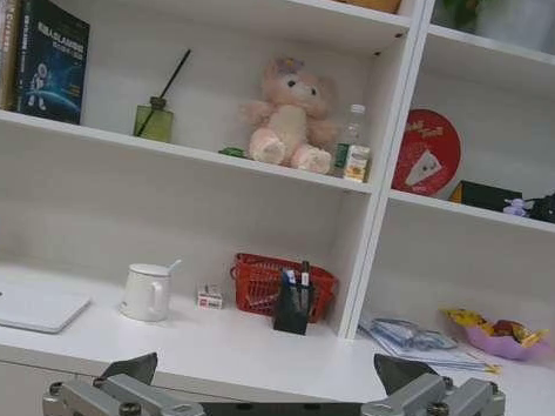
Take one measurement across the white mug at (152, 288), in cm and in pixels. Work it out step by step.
Actual size ≈ 8.5 cm
Opposite edges: (125, 283), (169, 292)
Size in pixels = sqrt((169 - 125)^2 + (292 - 283)^2) = 45 px
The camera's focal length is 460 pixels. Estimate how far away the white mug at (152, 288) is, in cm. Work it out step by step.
Depth = focal length * actual size / size in pixels = 460 * 8.5 / 45 = 86.9 cm
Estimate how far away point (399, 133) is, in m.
0.97
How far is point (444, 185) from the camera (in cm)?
115.1
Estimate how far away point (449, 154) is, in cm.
114.1
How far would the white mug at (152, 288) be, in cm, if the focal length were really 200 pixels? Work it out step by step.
Depth = focal length * actual size / size in pixels = 200 * 8.5 / 45 = 37.8 cm
